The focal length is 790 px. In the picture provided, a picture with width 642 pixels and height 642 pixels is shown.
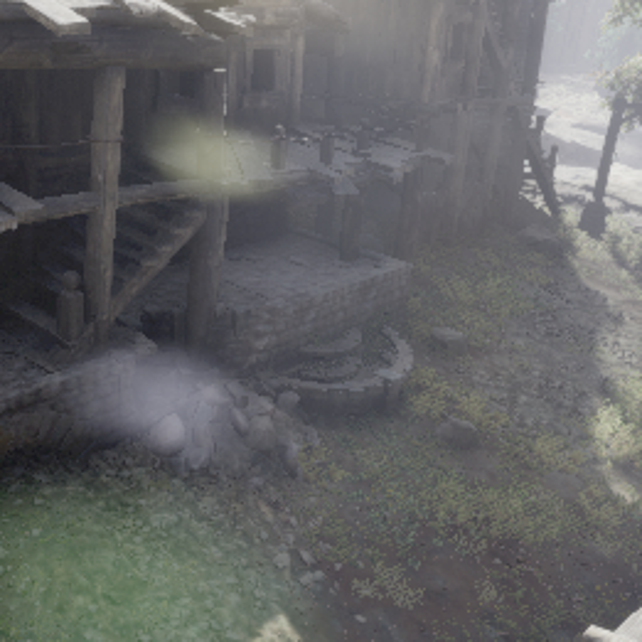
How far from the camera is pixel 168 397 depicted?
1336 cm

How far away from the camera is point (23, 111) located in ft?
38.8

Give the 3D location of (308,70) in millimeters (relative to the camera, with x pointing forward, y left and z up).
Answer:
(22031, 436, 7138)

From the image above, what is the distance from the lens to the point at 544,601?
40.9ft

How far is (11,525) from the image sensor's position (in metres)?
10.2

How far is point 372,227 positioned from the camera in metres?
23.1

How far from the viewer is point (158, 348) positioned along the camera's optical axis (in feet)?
46.0

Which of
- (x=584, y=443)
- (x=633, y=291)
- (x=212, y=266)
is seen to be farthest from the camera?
(x=633, y=291)

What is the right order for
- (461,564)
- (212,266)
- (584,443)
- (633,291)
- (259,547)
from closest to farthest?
(259,547), (461,564), (212,266), (584,443), (633,291)

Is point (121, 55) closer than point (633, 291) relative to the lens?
Yes

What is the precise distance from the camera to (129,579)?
10.2 m

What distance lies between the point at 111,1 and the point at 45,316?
5052 mm

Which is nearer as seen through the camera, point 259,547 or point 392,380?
point 259,547

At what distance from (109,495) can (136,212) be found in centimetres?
471

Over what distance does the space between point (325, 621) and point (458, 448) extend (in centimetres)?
504

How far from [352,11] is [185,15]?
11.6 m

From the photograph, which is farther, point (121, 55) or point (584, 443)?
point (584, 443)

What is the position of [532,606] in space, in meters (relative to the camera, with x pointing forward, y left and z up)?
(12.30, -2.90, -4.04)

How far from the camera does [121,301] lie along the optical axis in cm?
1213

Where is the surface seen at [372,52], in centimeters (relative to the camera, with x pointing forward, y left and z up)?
(2091, -127, 716)

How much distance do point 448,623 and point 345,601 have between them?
1450mm

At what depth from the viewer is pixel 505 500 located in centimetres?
1320

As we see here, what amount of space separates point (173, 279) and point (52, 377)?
15.9ft
